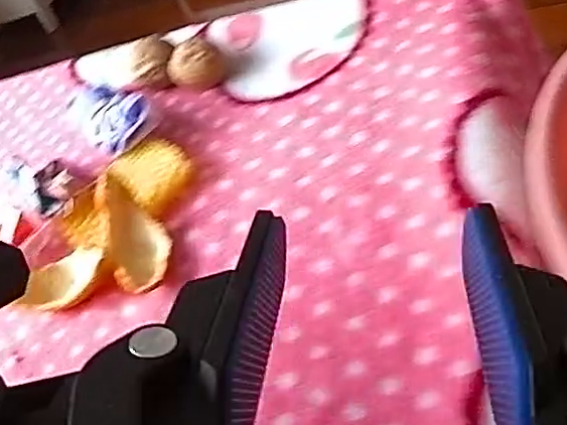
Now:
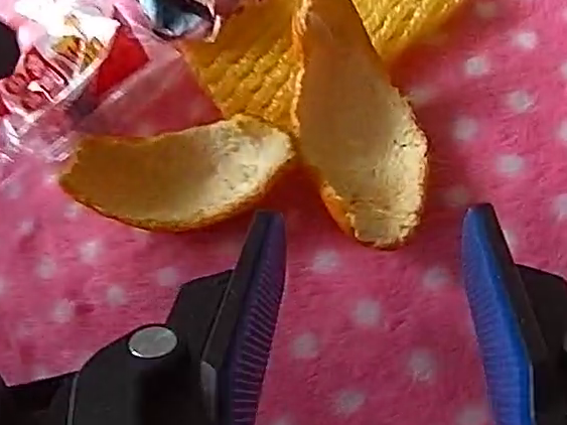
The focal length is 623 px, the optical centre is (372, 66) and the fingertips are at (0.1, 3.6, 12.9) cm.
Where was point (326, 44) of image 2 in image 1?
[119, 205]
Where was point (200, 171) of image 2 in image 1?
[69, 279]
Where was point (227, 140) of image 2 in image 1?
[78, 261]
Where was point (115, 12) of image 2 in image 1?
[18, 207]
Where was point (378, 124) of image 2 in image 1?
[149, 241]
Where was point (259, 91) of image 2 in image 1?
[93, 234]
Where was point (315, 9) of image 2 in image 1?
[108, 188]
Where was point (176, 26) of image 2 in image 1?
[49, 209]
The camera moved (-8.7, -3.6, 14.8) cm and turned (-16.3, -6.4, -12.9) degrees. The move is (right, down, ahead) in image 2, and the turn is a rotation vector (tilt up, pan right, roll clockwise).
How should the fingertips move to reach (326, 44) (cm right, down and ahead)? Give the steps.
Same point in image 1: (119, 205)
Lens distortion: too large to triangulate
Estimated depth ≈ 15.8 cm
Right of the camera = (x − centre x) × depth ÷ focal length = (326 − 372) × 15.8 ÷ 623 = -1.2 cm
Down from the camera = (y − centre y) × depth ÷ focal length = (44 − 66) × 15.8 ÷ 623 = -0.6 cm
Offset = (right, down, depth) − fingertips = (-1.2, -0.6, 15.8) − (0.1, 3.6, 12.9) = (-1.3, -4.2, 2.9) cm
Would closing now pinch that exact spot? no
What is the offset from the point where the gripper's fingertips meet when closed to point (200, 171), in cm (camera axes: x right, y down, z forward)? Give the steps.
Same point in image 1: (69, 279)
Lens distortion: too large to triangulate
Estimated depth ≈ 15.8 cm
Right of the camera ≈ -4.5 cm
Down from the camera ≈ 2.8 cm
Offset = (right, down, depth) − fingertips = (-4.5, 2.8, 15.8) − (0.1, 3.6, 12.9) = (-4.6, -0.8, 2.9) cm
Would closing now pinch that exact spot? no
